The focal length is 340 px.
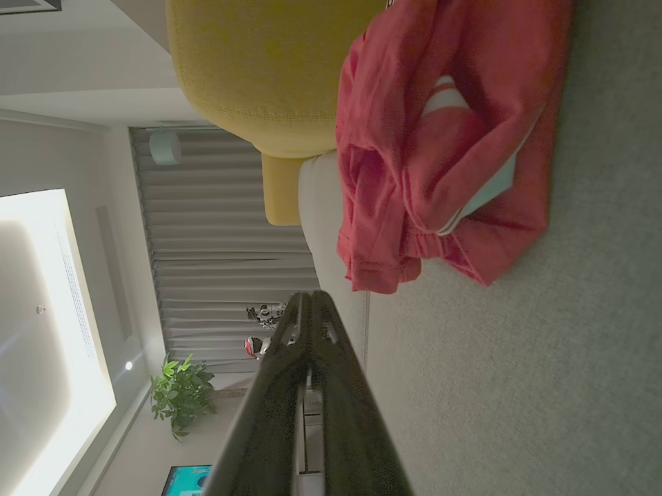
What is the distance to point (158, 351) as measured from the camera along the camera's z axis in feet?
13.325

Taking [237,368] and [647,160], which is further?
[237,368]

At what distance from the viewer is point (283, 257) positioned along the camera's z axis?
4021 mm

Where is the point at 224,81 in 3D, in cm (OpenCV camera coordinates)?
(-16.1, -25.1, 52.1)

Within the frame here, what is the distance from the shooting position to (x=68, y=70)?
163.5cm

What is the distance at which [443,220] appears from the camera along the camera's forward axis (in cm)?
14.2

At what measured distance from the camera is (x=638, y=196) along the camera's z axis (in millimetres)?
120

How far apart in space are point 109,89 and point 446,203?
6.840 ft

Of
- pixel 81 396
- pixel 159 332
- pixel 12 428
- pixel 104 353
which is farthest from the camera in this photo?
pixel 159 332

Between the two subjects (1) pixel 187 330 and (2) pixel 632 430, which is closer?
(2) pixel 632 430

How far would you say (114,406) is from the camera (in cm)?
325.8

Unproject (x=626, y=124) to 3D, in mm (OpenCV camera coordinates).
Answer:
(102, -43, 124)

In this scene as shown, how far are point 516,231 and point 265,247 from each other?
3908 millimetres

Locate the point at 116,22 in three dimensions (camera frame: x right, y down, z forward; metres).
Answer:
(-0.994, -1.053, 1.560)

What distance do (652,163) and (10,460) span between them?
337.2cm

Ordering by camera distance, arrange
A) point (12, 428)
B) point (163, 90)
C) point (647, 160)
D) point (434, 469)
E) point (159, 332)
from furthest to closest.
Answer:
point (159, 332), point (12, 428), point (163, 90), point (434, 469), point (647, 160)

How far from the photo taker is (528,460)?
0.166 m

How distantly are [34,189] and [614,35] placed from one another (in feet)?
11.125

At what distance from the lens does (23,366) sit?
87.51 inches

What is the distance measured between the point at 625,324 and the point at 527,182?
0.224 ft

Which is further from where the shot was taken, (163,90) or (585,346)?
(163,90)

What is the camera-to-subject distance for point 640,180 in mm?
119

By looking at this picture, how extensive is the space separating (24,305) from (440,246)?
3.152 metres
